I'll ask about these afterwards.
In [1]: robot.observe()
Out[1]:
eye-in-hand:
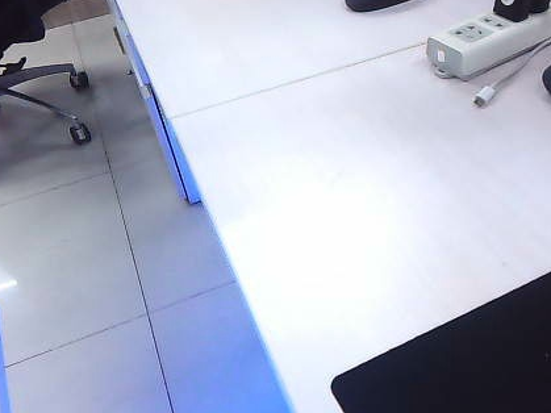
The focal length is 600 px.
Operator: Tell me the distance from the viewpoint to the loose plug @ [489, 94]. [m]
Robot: 0.573 m.
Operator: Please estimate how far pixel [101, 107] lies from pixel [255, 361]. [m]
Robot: 1.293 m.
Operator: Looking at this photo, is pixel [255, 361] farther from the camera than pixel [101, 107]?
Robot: No.
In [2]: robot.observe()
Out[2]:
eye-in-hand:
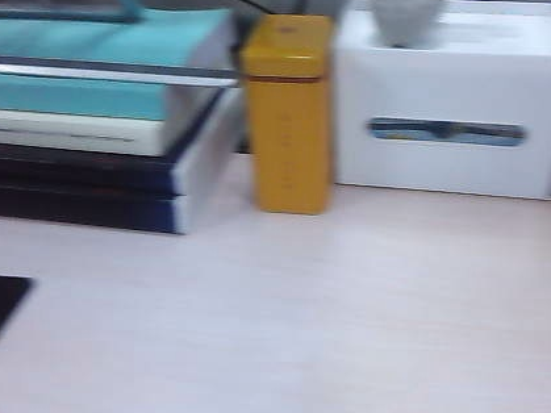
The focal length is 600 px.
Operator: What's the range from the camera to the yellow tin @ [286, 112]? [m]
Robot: 0.429 m.
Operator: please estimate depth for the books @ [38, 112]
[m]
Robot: 0.488 m.
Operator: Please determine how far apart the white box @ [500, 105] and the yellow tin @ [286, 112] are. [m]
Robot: 0.159 m.
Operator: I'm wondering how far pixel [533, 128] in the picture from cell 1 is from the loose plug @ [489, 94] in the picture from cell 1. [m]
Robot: 0.060 m.
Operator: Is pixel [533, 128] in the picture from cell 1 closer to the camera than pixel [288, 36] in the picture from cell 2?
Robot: No.
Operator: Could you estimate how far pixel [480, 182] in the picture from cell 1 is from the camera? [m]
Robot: 0.490 m.
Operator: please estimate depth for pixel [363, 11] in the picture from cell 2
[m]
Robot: 0.500 m.
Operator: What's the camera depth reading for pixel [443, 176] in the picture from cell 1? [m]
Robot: 0.502 m.
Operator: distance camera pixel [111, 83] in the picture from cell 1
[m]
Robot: 2.345 m.
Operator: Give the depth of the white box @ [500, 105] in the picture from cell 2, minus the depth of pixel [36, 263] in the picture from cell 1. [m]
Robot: -1.211 m.
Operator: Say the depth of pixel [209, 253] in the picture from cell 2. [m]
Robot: 0.444 m.
